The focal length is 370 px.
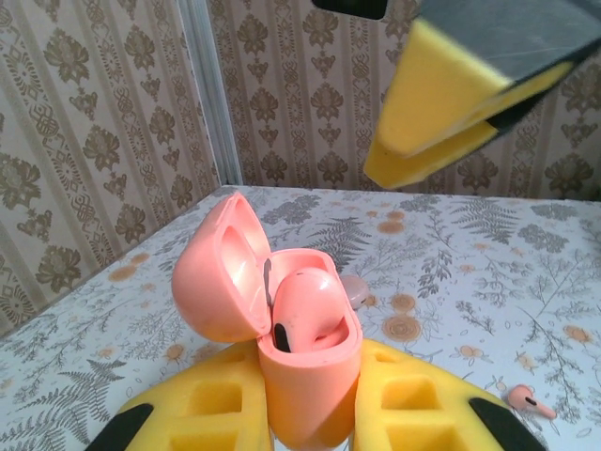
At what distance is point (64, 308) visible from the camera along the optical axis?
0.480m

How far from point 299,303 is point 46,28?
61.6 centimetres

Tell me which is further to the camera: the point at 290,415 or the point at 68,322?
the point at 68,322

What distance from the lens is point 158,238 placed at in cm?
63.1

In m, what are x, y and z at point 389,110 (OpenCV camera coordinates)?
(0.029, -0.039, 0.124)

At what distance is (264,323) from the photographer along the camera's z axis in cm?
6.9

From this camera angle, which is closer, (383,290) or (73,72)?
(383,290)

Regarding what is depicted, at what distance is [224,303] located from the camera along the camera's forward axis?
0.199ft

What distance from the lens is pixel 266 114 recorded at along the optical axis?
0.782 meters

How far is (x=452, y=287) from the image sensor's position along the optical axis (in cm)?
42.9

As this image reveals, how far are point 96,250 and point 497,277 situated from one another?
588 millimetres

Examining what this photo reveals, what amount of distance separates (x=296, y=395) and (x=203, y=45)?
810 millimetres

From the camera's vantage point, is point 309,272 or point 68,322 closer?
point 309,272

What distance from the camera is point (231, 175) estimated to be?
2.845ft

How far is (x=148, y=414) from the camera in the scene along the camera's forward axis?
0.197 ft

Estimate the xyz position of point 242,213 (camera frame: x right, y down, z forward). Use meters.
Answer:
(-0.017, -0.003, 0.104)

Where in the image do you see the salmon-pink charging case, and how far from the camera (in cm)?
[310, 376], 6.4 cm

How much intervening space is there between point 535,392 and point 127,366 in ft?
1.258
